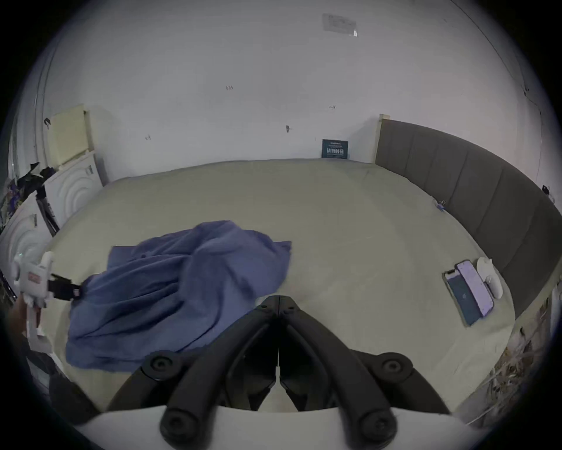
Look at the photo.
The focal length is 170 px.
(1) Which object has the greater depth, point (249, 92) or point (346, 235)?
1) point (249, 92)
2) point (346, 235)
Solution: 1
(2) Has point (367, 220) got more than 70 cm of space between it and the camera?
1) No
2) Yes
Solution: 1
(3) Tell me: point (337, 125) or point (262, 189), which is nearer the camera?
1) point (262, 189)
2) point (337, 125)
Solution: 1
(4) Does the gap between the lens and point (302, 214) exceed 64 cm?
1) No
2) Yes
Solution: 1
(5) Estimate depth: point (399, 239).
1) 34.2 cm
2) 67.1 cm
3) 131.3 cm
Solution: 1
